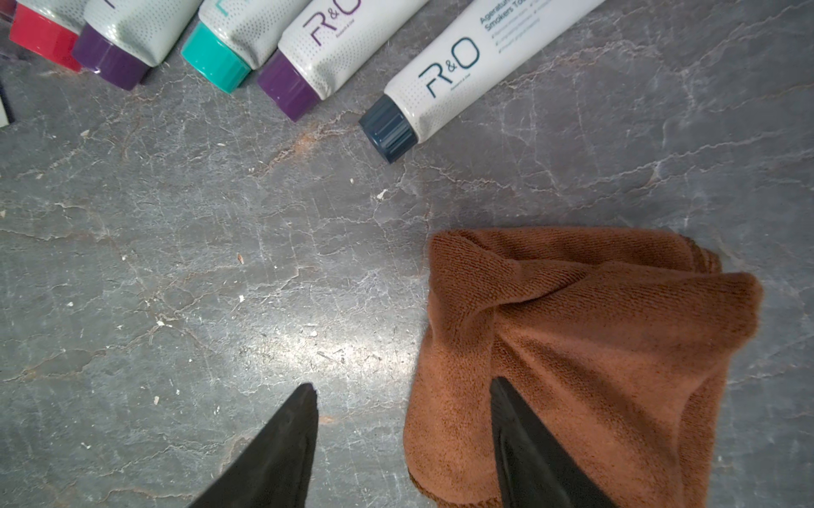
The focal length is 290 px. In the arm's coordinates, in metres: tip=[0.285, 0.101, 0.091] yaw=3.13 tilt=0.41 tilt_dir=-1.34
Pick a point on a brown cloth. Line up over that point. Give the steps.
Brown cloth: pixel (609, 318)
Spot straight below the gripper: (416, 327)
Offset right in the image ≈ 0.095 m
Offset up in the image ≈ 0.016 m
Image right, in the arm's axes = (cos(yaw), sin(yaw)) = (cos(3.13), sin(3.13)) = (-1.000, 0.012)
Image up, in the arm's axes = (-sin(yaw), cos(yaw)) = (-0.012, -1.000)
Move = offset right * image right + offset up * image up = 0.095 * (-1.000, 0.012) + 0.016 * (-0.012, -1.000) = (-0.095, -0.015) m
Target = tip + move = (0.285, 0.101) + (-0.095, -0.015) = (0.190, 0.086) m
Distance to move = sqrt((-0.095)^2 + (-0.015)^2) = 0.096 m
Lined up to begin with (within 0.02 m)? 0.096 >= 0.02, so no
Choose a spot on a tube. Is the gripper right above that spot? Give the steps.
Tube: pixel (498, 32)
Spot straight below the gripper: (416, 327)
Offset right in the image ≈ 0.038 m
Offset up in the image ≈ 0.141 m
Image right, in the arm's axes = (cos(yaw), sin(yaw)) = (cos(3.13), sin(3.13)) = (-1.000, 0.012)
Image up, in the arm's axes = (-sin(yaw), cos(yaw)) = (-0.012, -1.000)
Move = offset right * image right + offset up * image up = 0.038 * (-1.000, 0.012) + 0.141 * (-0.012, -1.000) = (-0.040, -0.141) m
Target = tip + move = (0.285, 0.101) + (-0.040, -0.141) = (0.245, -0.040) m
Distance to move = sqrt((-0.040)^2 + (-0.141)^2) = 0.147 m
Lined up (within 0.02 m)? 0.147 >= 0.02, so no
